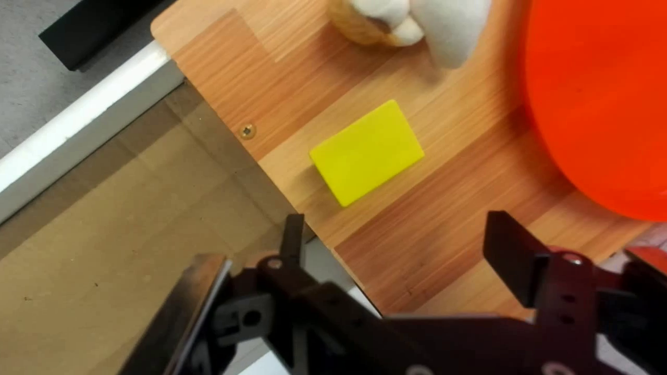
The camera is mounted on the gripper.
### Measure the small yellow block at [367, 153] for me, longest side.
0.039 metres

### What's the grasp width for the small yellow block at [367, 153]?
0.026 metres

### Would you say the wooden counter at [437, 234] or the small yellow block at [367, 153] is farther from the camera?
the wooden counter

